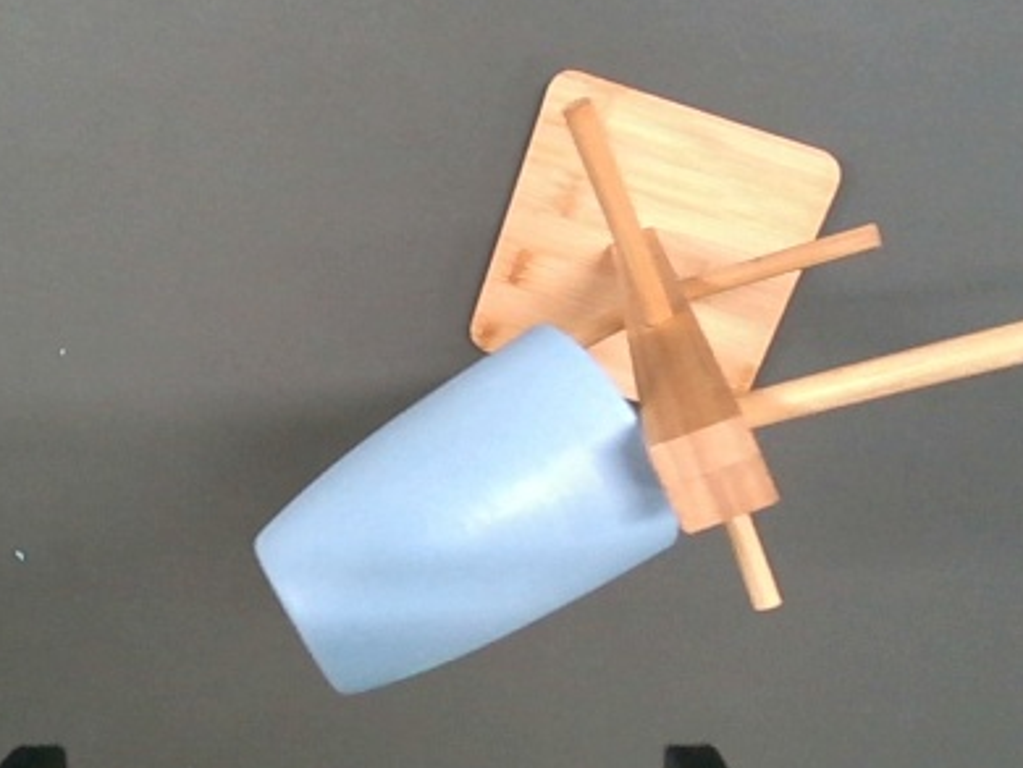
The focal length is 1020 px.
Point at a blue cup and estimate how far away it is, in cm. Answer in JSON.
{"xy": [507, 496], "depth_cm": 26.5}
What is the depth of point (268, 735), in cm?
69.7
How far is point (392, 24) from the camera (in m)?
0.550
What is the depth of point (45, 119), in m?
0.597
